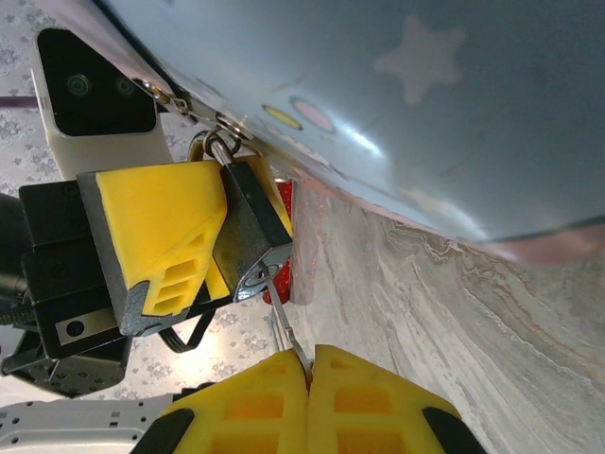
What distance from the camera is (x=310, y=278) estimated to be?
43.2 centimetres

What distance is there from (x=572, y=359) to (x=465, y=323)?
0.05 meters

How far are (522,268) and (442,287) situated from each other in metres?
0.05

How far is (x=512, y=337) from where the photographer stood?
123mm

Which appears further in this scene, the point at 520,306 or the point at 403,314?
the point at 403,314

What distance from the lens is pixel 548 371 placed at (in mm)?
108

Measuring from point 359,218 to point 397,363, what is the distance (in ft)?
0.35

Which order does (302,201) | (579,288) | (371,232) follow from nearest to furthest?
(579,288), (371,232), (302,201)

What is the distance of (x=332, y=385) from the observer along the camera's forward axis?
2.82 inches

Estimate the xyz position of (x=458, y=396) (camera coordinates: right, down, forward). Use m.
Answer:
(0.063, 0.070, 0.150)

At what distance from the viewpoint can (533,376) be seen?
11.4 centimetres

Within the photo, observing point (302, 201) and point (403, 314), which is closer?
point (403, 314)

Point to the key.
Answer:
(289, 330)

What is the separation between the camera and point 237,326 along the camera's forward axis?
0.74 m

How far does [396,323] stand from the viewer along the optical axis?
0.21 m

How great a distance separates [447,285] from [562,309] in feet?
0.19

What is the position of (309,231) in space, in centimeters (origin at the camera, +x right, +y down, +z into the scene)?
(0.6, 0.6, 44.7)

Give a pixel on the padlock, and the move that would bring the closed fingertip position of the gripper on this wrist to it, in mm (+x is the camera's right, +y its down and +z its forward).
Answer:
(248, 236), offset (-15, -33, 0)

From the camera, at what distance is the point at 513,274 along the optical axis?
0.12 meters
